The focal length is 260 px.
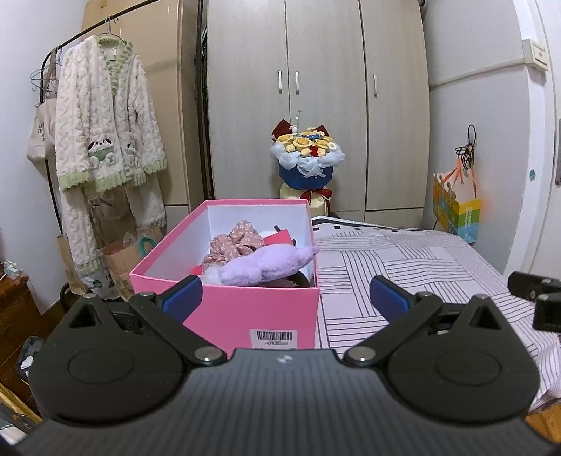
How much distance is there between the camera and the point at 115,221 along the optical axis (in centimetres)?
126.2

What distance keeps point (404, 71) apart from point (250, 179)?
903mm

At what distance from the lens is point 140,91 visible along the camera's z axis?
0.949m

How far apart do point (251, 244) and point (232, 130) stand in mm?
831

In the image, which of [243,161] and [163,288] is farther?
[243,161]

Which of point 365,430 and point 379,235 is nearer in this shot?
point 365,430

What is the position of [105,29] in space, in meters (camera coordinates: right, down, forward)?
(-0.772, -0.809, 0.707)

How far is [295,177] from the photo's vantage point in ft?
2.984

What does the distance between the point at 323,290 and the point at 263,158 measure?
822 millimetres

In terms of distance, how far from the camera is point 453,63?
32.54 inches

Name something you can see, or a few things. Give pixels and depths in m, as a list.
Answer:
- fluffy robe (105, 140): 0.789 m
- striped table cloth (403, 267): 0.451 m
- floral pink scrunchie (233, 242): 0.393 m
- pink box (245, 316): 0.246 m

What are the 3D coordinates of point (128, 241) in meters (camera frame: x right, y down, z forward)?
(-0.731, 0.116, 1.081)

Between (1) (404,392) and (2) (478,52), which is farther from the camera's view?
(2) (478,52)

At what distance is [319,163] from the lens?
0.872m

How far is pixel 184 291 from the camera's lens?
113 mm

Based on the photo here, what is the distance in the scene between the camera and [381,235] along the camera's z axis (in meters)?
0.594

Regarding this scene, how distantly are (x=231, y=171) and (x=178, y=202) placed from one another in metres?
0.374

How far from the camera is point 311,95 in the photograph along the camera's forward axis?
41.17 inches
